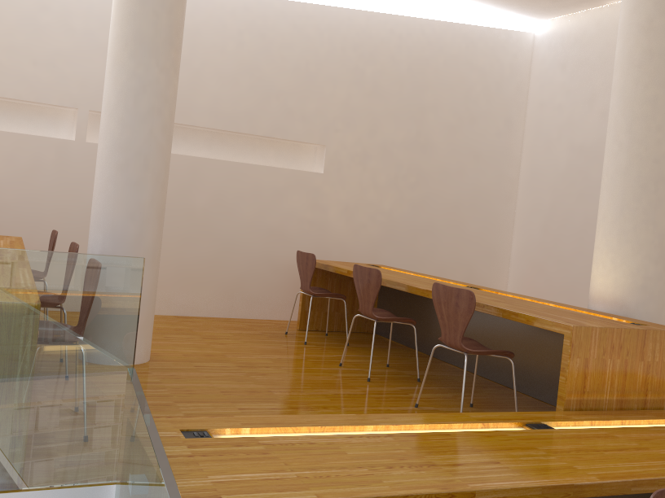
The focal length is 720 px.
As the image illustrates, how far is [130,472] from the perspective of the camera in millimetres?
2076

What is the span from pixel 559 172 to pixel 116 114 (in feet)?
14.9

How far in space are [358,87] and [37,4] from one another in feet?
9.37

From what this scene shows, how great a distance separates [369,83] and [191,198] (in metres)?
2.03

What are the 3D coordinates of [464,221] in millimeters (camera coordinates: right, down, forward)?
(1342, -279, 7357)

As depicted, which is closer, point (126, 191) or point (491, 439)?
point (491, 439)

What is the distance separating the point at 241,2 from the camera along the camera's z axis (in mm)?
6214

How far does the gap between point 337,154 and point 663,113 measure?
3.25m

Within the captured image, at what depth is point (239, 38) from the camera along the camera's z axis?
6.23 metres

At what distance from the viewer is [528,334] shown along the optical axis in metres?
4.61

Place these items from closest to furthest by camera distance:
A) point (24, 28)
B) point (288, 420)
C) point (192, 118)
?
point (288, 420) < point (24, 28) < point (192, 118)

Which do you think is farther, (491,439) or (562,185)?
(562,185)

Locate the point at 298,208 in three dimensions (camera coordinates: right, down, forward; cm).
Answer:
(-31, -37, 660)

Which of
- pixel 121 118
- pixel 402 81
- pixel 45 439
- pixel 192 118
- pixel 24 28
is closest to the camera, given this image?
pixel 45 439

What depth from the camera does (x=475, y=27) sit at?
7.23 m

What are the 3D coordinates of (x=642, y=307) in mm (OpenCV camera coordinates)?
(1711, 325, 4043)

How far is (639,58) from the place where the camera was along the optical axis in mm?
4047

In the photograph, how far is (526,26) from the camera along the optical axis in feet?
25.0

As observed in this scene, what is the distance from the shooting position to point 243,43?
6.25 metres

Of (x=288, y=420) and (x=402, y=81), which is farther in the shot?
(x=402, y=81)

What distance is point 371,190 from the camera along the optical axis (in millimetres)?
6890

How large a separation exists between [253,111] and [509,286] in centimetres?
327

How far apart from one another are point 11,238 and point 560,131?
505 centimetres
